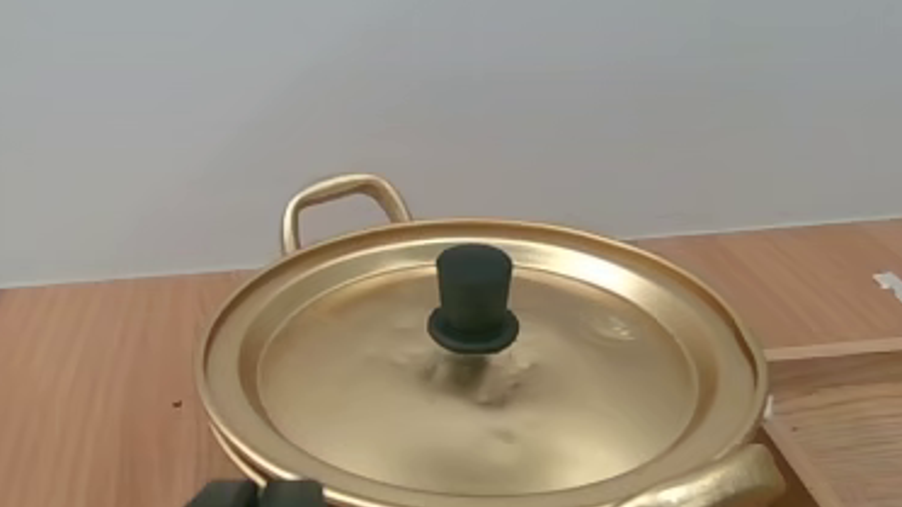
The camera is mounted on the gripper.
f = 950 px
[request] Wider than 1 cm? I mean the black knob at pixel (474, 323).
[reply] yes
[request] Actual length of the black knob at pixel (474, 323), please. Tell me briefly.
[reply] It measures roughly 3.3 cm.
[request] Estimate how far from the lens the black knob at pixel (474, 323) is. Tell me briefly.
[reply] About 28.1 cm from the camera.
[request] Distance between the black knob at pixel (474, 323) and the gold pot at pixel (517, 403) please
Tell me briefly.
[reply] The distance is about 3.0 cm.
